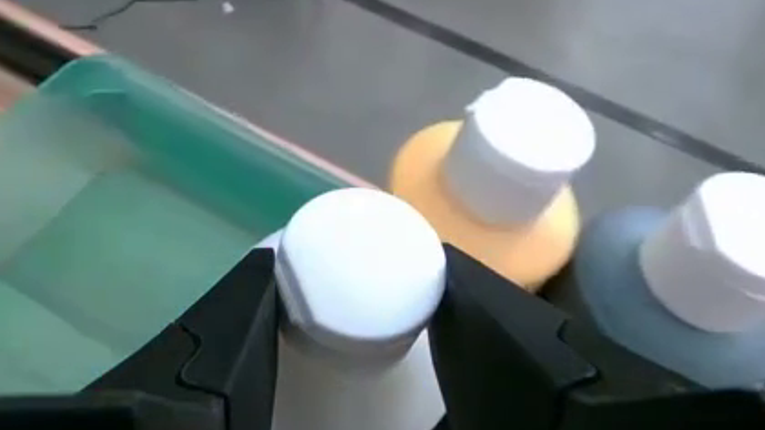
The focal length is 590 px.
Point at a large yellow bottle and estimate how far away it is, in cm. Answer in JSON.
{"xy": [483, 168], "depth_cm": 12.8}
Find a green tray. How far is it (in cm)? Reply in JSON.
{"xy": [19, 272], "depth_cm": 26.2}
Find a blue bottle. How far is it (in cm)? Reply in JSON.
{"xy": [685, 276], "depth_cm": 12.1}
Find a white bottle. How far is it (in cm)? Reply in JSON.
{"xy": [357, 250], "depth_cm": 9.3}
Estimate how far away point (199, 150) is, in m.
0.273
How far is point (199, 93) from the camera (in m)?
1.492
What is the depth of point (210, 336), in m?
0.070
